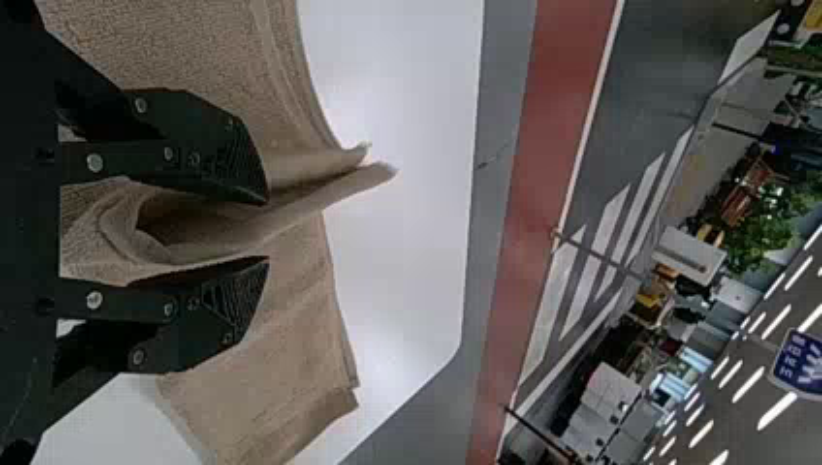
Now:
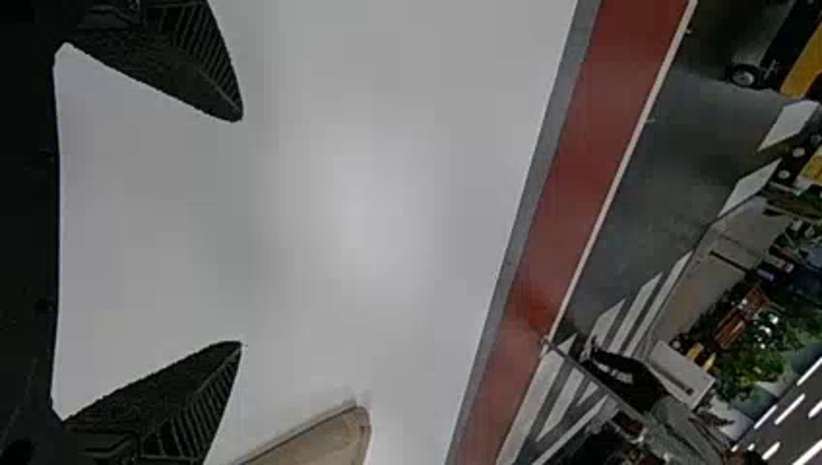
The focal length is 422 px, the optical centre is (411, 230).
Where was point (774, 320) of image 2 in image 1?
[778, 191]
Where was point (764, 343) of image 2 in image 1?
[771, 214]
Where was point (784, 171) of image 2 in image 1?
[783, 25]
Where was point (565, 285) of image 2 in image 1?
[568, 172]
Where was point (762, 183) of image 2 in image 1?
[761, 42]
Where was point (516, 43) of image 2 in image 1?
out of view
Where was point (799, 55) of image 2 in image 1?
out of view
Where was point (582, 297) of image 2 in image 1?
[587, 184]
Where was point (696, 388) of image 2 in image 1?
[708, 265]
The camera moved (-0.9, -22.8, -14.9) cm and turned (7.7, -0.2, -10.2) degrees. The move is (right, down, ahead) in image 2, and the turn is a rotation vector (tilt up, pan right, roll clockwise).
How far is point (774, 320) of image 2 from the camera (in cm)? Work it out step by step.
Same point in image 1: (778, 191)
Lens distortion: small
Without the rotation = (778, 191) rotated by (-7.7, 0.2, 10.2) degrees = (779, 314)
Disparity in y = 314 - 320 = -6 px, too small to triangulate
Estimated depth ~ 898.3 cm
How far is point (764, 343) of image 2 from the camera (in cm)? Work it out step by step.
Same point in image 1: (771, 214)
Lens distortion: small
Without the rotation = (771, 214) rotated by (-7.7, 0.2, 10.2) degrees = (771, 336)
Disparity in x = 771 - 764 = 7 px, too small to triangulate
Estimated depth ~ 890.9 cm
